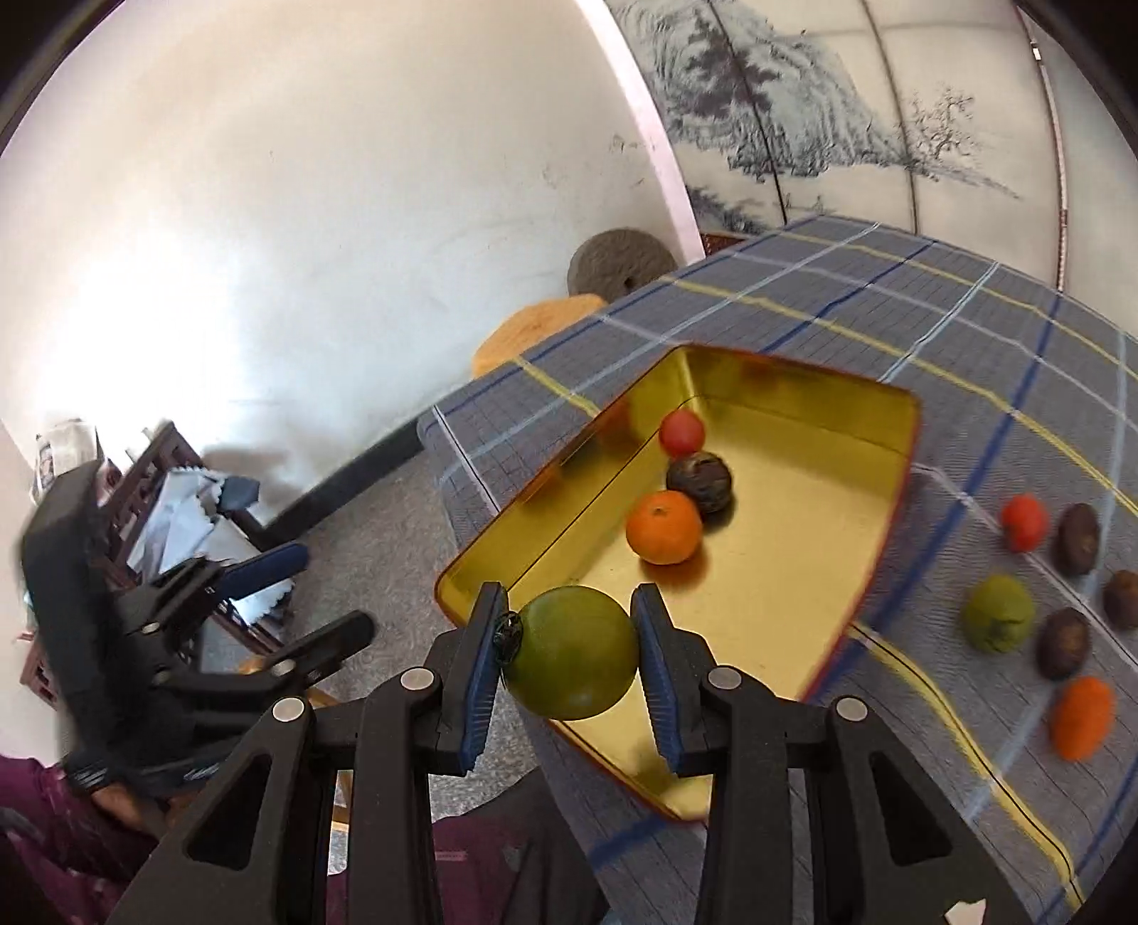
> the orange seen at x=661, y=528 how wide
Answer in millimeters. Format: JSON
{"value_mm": 40}
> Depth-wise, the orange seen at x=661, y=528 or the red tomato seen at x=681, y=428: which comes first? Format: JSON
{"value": "orange"}
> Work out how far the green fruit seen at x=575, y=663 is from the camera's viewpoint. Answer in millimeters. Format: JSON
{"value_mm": 94}
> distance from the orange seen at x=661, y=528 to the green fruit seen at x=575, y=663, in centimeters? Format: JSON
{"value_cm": 12.9}
